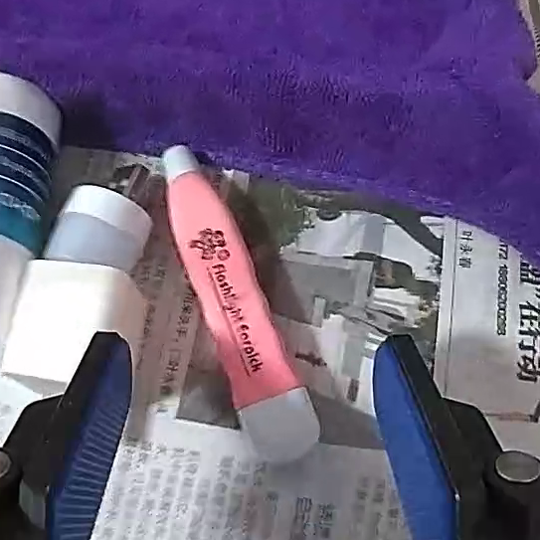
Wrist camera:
Question: which way does the pink tube need to move to get to the white block at (72, 318)? left or right?
Answer: Left

Question: Is the pink tube less than 0.04 meters in width?
Answer: Yep

